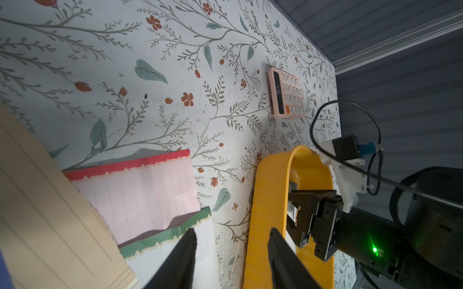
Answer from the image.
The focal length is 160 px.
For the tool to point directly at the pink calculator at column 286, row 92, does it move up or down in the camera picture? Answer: up
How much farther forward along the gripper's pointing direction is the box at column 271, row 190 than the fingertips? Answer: 10.2 centimetres
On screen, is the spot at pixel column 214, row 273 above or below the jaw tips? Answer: below
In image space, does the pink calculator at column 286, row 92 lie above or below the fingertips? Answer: above
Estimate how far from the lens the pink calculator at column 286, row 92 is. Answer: 31.8 centimetres
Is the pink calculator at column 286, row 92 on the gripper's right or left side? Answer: right
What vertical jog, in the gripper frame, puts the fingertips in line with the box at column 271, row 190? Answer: down by 5.8 centimetres
